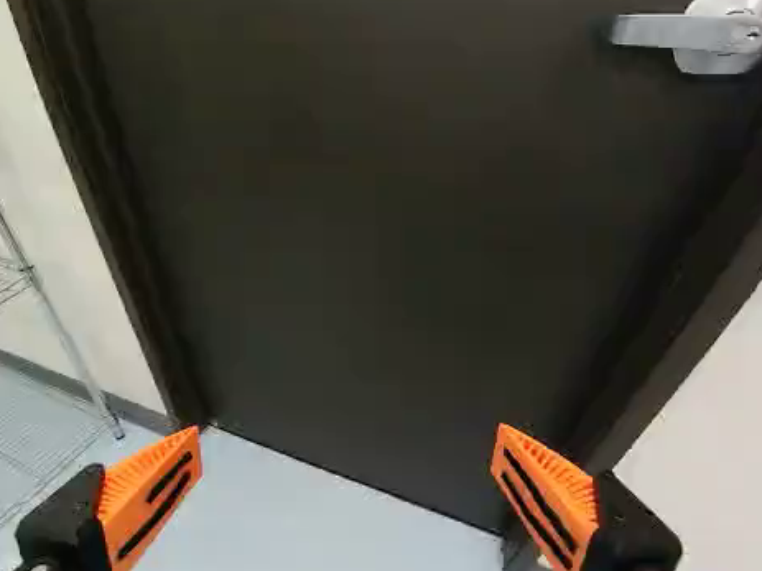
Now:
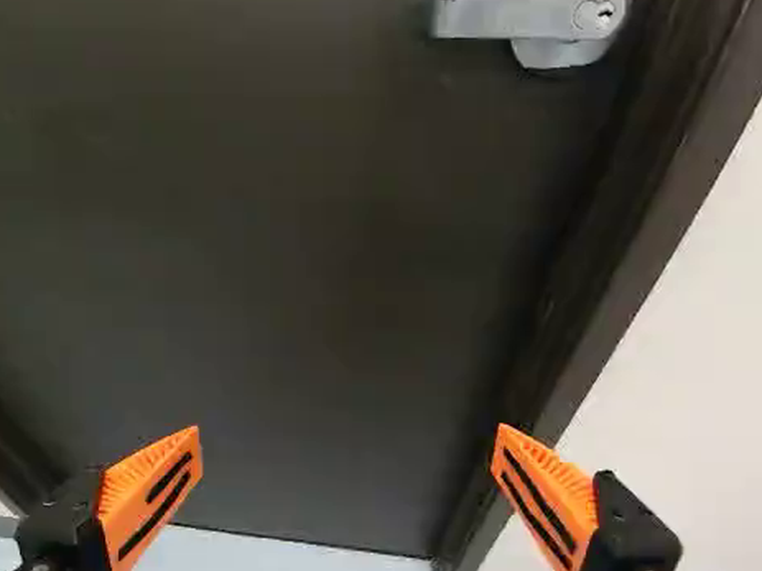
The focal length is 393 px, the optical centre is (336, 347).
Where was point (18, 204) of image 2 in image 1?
[242, 159]
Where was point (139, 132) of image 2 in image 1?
[348, 109]
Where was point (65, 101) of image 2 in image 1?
[300, 82]
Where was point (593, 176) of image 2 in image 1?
[733, 170]
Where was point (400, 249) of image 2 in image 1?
[540, 221]
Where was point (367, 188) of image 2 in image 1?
[522, 165]
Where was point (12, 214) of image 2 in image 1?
[235, 166]
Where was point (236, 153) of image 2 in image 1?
[419, 129]
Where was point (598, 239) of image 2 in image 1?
[729, 224]
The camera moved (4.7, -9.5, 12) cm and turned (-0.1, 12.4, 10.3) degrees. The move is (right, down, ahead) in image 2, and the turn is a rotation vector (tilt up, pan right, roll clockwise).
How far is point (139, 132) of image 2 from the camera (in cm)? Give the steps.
In image 1: (348, 109)
Lens distortion: small
Without the rotation = (348, 109) rotated by (0.1, -12.4, -10.3) degrees = (218, 111)
Disparity in x = 218 - 139 = 79 px
Pixels from centre = 218 - 336 = -118 px
Depth = (focal length * move right - pixels from centre * move ahead) / disparity = (393 * 4.7 - (-118) * 12) / 79 = (1847.1 - (-1416)) / 79 = 3263.1 / 79 = 41.3 cm
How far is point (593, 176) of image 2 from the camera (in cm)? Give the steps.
In image 1: (733, 170)
Lens distortion: too large to triangulate
Depth ~ 36.4 cm
